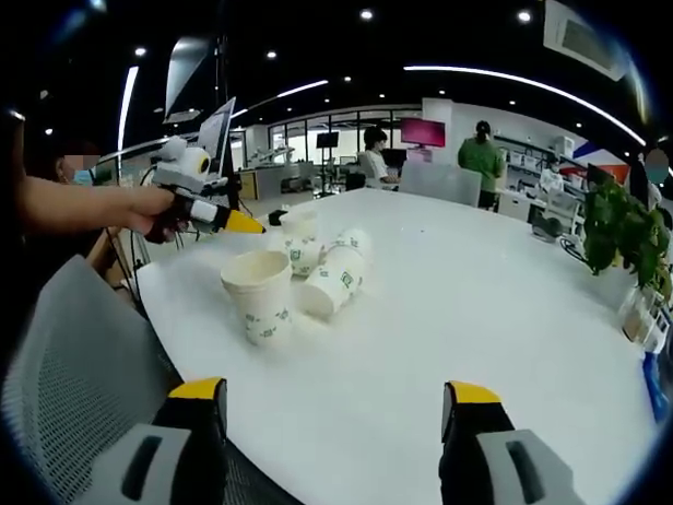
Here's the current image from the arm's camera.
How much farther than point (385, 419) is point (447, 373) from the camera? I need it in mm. It's 33 mm deeper.
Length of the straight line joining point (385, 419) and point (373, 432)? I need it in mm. Roughly 16 mm.
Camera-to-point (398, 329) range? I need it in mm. It's roughly 241 mm from the lens.
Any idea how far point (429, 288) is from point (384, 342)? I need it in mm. approx 121 mm
